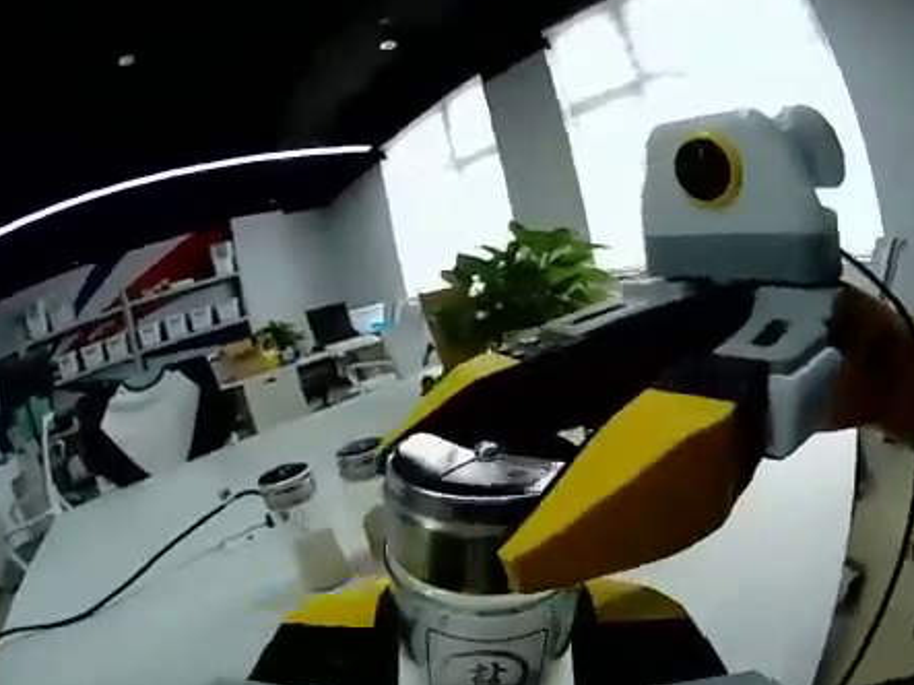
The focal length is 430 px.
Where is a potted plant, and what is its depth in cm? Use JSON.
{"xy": [512, 287], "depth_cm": 91.0}
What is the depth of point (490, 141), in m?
2.902
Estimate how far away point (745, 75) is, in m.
1.460
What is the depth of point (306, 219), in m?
4.901
